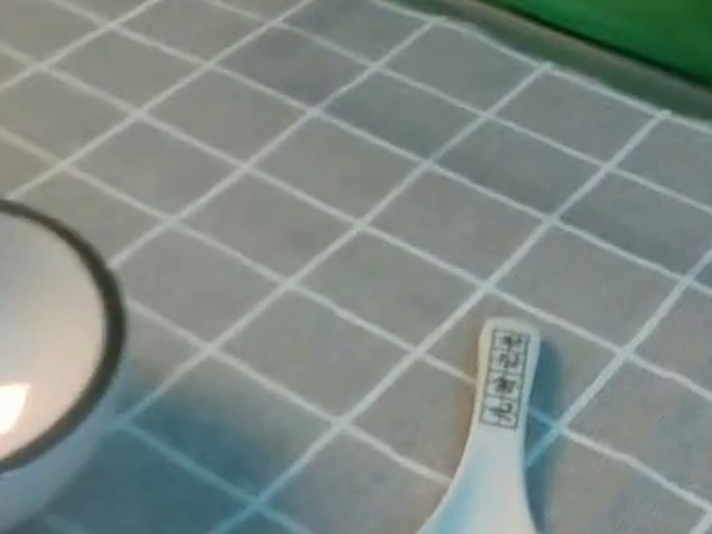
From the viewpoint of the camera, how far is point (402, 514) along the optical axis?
368 millimetres

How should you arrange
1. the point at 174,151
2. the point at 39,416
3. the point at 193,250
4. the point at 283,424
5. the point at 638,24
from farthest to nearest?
the point at 638,24
the point at 174,151
the point at 193,250
the point at 283,424
the point at 39,416

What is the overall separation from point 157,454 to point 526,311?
0.123m

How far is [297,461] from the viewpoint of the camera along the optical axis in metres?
0.380

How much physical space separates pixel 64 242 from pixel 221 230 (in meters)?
0.095

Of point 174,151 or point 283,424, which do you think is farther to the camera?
point 174,151

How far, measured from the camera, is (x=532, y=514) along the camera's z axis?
0.371 metres

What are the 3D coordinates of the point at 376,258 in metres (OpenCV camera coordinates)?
(0.006, -0.003, 0.444)

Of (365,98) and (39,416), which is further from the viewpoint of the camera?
(365,98)

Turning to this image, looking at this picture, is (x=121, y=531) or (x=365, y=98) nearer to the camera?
(x=121, y=531)

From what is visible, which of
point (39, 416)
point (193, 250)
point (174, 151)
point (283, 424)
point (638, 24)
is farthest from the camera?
point (638, 24)

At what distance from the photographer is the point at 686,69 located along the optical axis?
0.526m

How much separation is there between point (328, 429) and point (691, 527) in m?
0.101

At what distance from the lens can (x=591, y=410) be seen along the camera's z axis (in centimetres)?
40.1

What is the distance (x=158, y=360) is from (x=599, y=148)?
179 mm

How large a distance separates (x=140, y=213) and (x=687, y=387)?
18.0 centimetres

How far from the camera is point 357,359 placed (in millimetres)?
411

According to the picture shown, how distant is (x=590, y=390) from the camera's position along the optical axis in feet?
1.334

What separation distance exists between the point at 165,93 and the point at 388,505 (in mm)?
199

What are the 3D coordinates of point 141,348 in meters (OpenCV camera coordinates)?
(-0.063, 0.024, 0.409)

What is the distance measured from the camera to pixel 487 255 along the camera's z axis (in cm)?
44.8

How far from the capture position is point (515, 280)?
43.9 centimetres

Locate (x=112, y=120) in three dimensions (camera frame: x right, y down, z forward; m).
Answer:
(-0.084, -0.051, 0.491)
